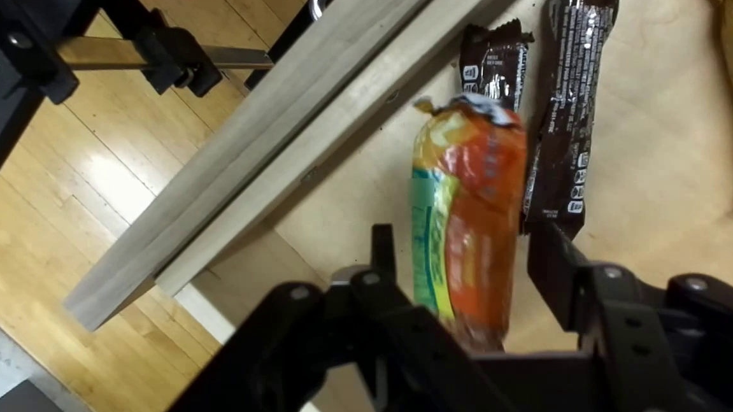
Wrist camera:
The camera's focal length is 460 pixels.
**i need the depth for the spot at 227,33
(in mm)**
Approx. 990 millimetres

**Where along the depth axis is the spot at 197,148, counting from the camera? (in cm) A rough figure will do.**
Approx. 109 centimetres

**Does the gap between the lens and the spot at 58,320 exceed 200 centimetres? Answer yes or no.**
No

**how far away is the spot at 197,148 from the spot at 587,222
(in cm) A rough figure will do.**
Approx. 98 centimetres

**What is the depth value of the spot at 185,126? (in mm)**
Approx. 1078 millimetres

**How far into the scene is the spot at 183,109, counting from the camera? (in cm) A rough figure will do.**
Approx. 107 centimetres

